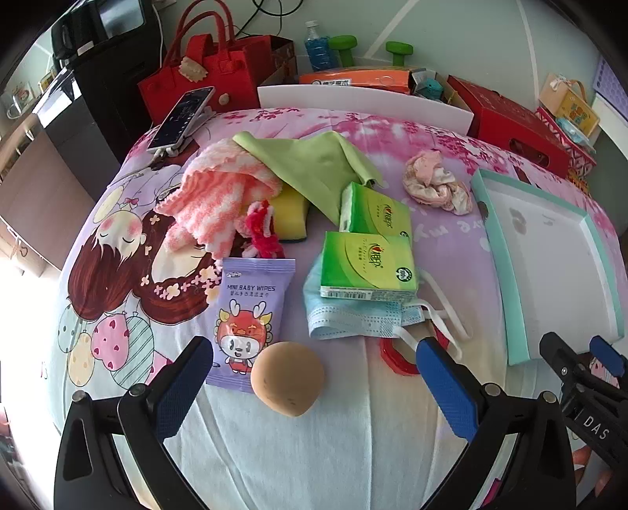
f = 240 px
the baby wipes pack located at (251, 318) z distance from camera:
16.8 centimeters
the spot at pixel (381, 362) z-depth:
16.8 centimeters
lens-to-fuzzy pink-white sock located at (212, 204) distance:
18.4 centimeters
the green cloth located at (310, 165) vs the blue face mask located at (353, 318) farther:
the green cloth
